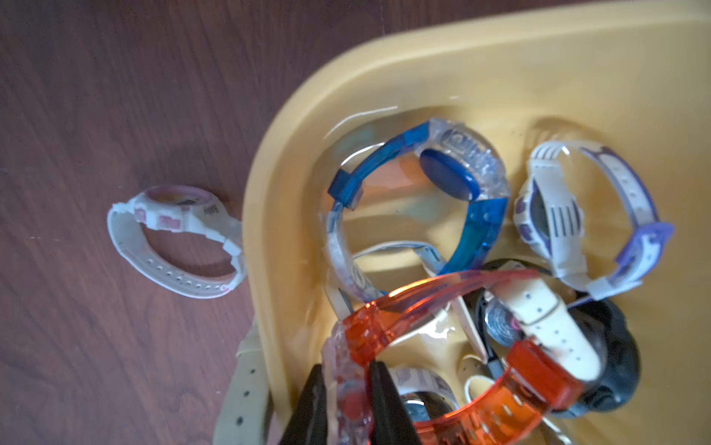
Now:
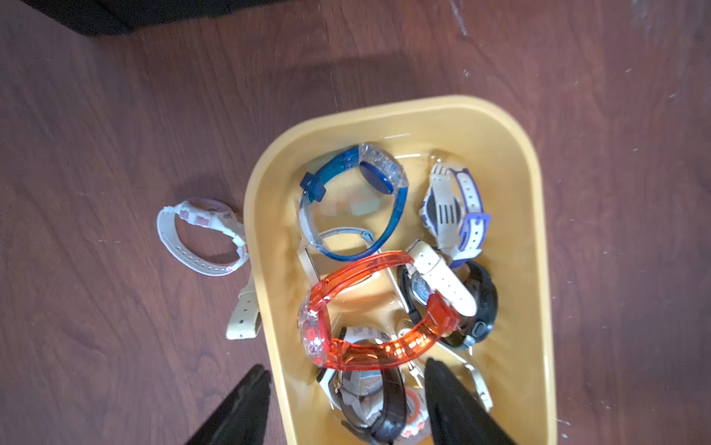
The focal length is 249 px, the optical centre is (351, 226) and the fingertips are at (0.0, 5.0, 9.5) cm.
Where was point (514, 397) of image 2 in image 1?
out of view
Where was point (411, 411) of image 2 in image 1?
out of view
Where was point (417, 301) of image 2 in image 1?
[496, 341]
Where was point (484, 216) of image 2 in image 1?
[664, 228]
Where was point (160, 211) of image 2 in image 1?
[110, 208]
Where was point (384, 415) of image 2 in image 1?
out of view
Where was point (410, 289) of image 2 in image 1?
[486, 323]
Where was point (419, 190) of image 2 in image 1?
[512, 183]
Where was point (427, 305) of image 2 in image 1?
[510, 350]
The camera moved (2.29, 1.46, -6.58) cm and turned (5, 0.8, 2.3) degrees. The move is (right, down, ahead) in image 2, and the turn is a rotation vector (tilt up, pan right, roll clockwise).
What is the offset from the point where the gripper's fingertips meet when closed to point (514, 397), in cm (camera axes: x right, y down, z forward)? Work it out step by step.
Same point in image 1: out of view, so can't triangulate
Estimated depth ≈ 18.3 cm
Right of the camera ≈ 12.0 cm
Down from the camera ≈ 11.8 cm
Offset = (right, down, depth) − fingertips = (12.0, 11.8, 18.3) − (0.0, 5.0, 9.5) = (12.0, 6.8, 8.8) cm
If I closed now, would that point be between the fingertips? no
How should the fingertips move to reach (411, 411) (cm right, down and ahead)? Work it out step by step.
Same point in image 1: out of view, so can't triangulate
Estimated depth ≈ 19.3 cm
Right of the camera ≈ 4.7 cm
Down from the camera ≈ 13.4 cm
Offset = (right, down, depth) − fingertips = (4.7, 13.4, 19.3) − (0.0, 5.0, 9.5) = (4.7, 8.4, 9.8) cm
If I closed now, would that point be between the fingertips? no
